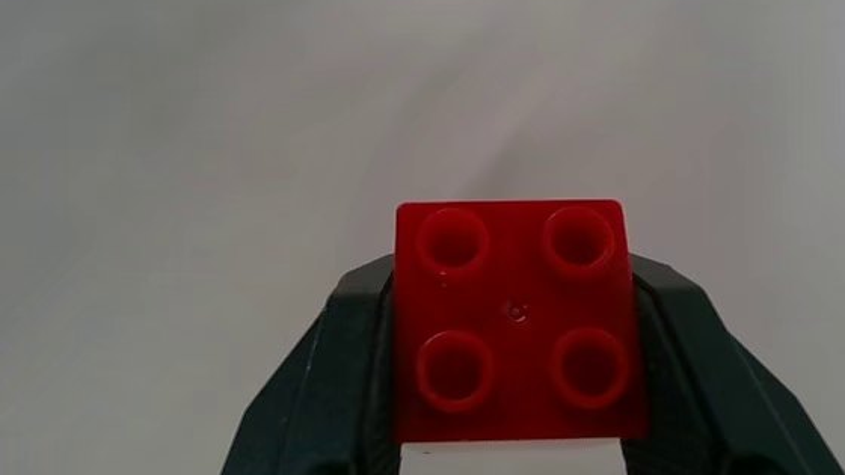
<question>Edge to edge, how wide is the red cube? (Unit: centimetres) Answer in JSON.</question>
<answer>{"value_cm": 3.1}</answer>
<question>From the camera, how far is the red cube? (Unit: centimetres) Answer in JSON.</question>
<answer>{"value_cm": 7.5}</answer>
